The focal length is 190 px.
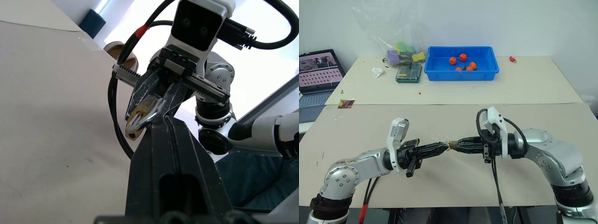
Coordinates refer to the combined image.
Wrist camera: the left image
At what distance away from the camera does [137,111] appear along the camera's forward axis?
108 mm

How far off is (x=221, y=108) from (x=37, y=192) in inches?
11.28

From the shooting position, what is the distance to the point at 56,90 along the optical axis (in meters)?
0.302

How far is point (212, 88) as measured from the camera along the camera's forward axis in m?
0.159

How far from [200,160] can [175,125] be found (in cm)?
2.0

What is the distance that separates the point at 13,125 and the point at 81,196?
0.112m

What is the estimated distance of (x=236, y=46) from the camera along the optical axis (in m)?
0.157

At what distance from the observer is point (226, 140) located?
340 mm

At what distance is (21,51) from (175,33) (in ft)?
0.943

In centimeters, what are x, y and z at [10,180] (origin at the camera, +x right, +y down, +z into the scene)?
(-12.9, 6.3, 16.8)

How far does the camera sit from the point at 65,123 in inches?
10.61

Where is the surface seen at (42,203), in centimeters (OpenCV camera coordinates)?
(-10.3, 8.8, 17.4)

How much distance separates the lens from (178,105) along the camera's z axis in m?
0.142

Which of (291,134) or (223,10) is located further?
(291,134)

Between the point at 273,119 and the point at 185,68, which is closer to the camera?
the point at 185,68

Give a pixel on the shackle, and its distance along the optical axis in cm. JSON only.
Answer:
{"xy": [139, 123], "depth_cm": 10.2}

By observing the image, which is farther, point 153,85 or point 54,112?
point 54,112

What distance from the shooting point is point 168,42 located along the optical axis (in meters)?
0.171
